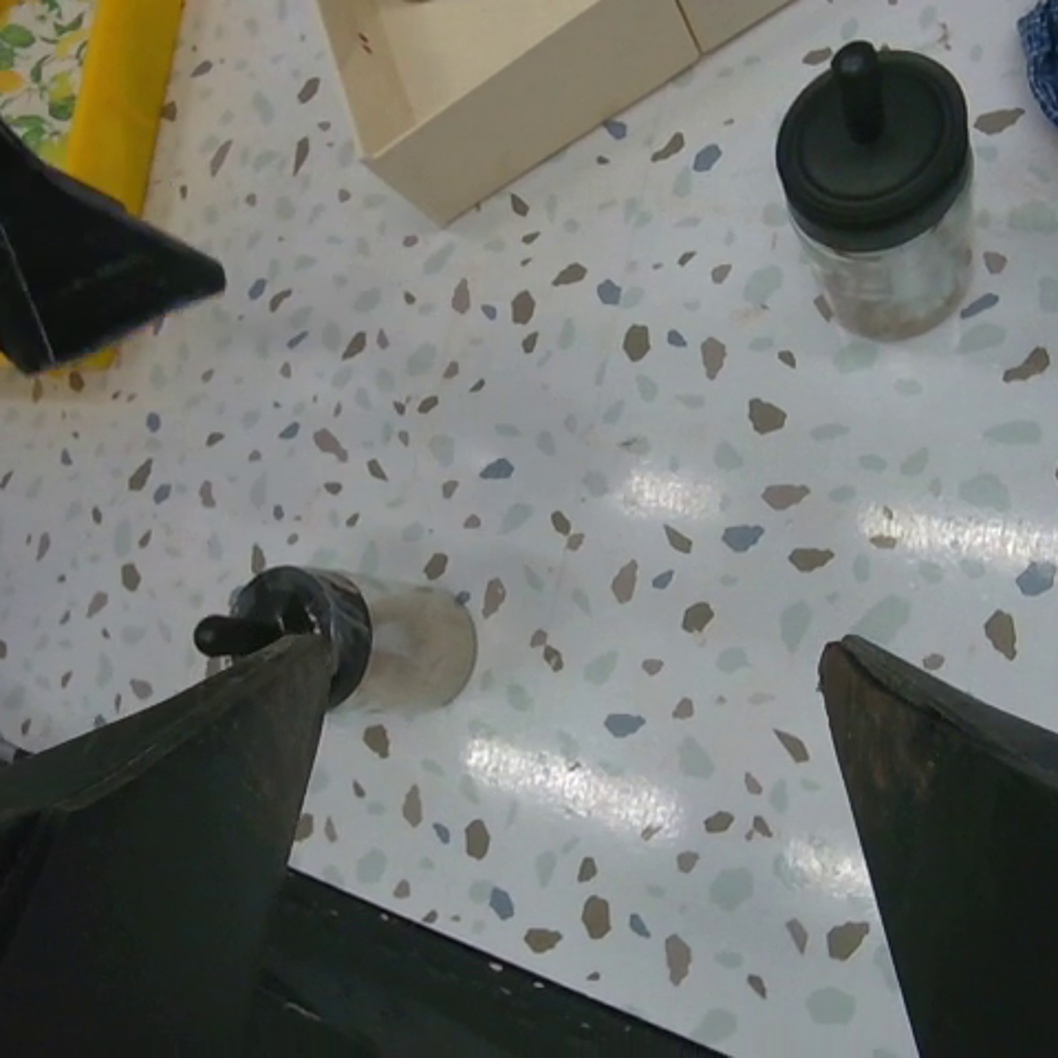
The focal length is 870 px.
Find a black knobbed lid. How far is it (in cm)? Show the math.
Position in the image: (876, 144)
Opposite edges: (799, 99), (953, 202)
Apparent span = sqrt((953 - 799)^2 + (202 - 99)^2) = 185 px
True span ≈ 6.4 cm
Distance from the camera = focal length * true span / apparent span = 870 * 6.4 / 185 = 30.1 cm
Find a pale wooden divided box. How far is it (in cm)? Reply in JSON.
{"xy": [571, 60], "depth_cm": 41.3}
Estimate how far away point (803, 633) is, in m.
0.379
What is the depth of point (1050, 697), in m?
0.336
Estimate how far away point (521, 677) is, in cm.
43.3
